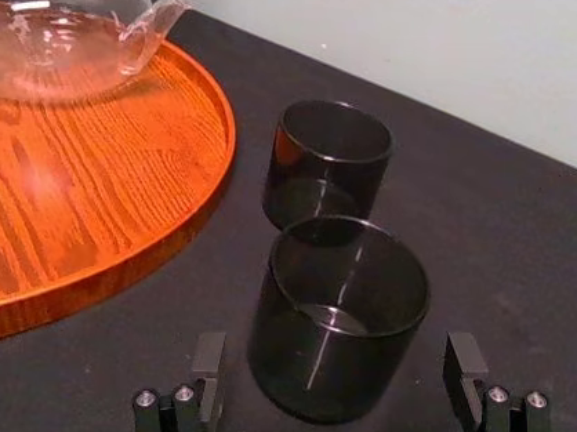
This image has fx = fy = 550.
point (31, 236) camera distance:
271 mm.
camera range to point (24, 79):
339 mm.
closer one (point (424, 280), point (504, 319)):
Point (424, 280).
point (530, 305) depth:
301 mm.
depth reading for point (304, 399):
216 mm.
